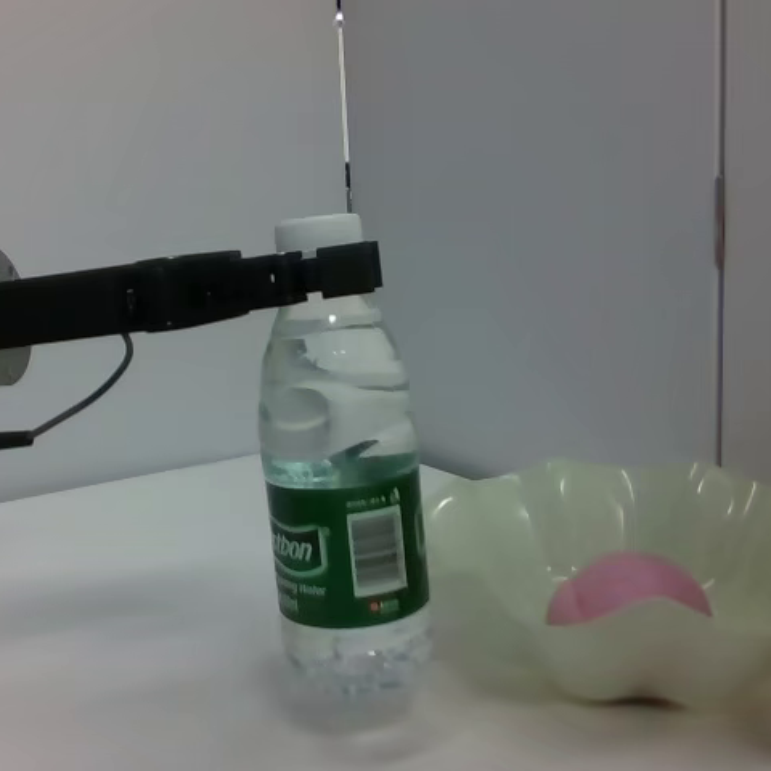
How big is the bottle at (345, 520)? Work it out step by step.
Actual size ≈ 17.5 cm
Edge pixels: (326, 301), (364, 720)
Apparent size = sqrt((364 - 326)^2 + (720 - 301)^2) = 421 px
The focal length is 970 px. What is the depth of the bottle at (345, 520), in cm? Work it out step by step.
Depth = focal length * actual size / apparent size = 970 * 17.5 / 421 = 40.3 cm
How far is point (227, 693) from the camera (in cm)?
43.4
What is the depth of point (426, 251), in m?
0.772
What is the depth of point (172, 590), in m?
0.559
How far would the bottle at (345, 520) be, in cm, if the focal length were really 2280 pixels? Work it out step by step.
Depth = focal length * actual size / apparent size = 2280 * 17.5 / 421 = 94.8 cm
